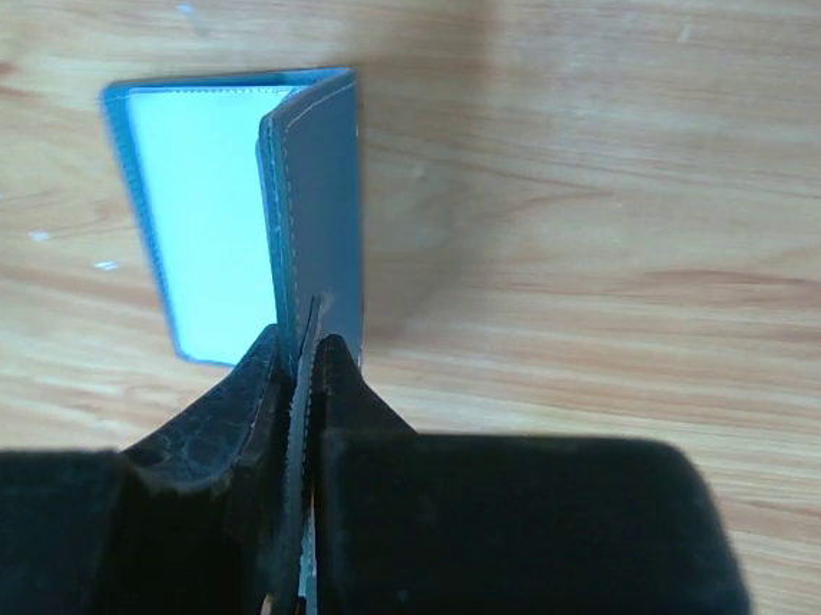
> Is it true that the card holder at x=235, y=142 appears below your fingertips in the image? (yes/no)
No
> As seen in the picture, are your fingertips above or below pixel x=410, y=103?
Below
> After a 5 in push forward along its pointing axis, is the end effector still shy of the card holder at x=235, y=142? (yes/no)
No
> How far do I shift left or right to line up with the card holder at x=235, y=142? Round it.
2 cm to the left
